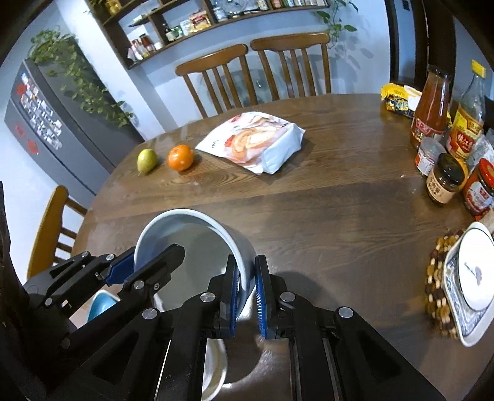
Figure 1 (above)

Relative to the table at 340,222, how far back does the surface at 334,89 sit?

Approximately 31.1 in

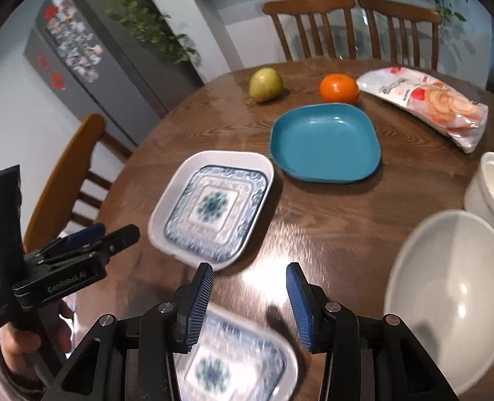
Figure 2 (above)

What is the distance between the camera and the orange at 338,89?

Approximately 9.4 in

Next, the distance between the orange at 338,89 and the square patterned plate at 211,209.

Approximately 9.4 in

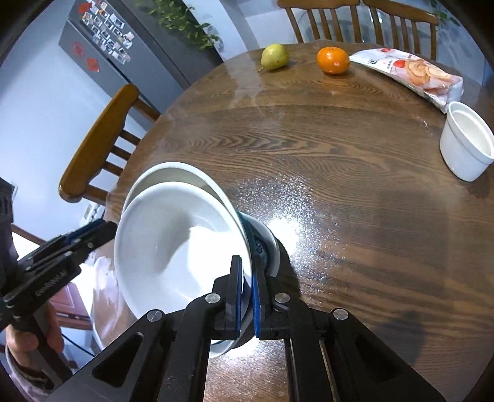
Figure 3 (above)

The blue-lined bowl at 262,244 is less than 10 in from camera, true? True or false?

True

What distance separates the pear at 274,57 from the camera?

Approximately 11.2 in

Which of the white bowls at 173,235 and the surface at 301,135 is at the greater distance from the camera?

The surface at 301,135

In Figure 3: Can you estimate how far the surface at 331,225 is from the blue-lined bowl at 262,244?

Approximately 2.6 in

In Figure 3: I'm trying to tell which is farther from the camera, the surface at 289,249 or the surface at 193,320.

The surface at 289,249

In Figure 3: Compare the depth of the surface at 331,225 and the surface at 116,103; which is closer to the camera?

The surface at 331,225

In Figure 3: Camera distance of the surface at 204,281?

Approximately 5.9 in

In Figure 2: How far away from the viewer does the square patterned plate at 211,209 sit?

Approximately 9.9 in

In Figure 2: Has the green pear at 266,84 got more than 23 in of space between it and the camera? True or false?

False

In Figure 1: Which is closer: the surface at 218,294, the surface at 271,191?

The surface at 218,294

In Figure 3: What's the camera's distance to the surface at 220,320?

Approximately 2.8 in

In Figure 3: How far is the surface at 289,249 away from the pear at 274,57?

Approximately 14.2 in

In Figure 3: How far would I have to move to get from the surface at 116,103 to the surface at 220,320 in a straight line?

Approximately 26.2 in

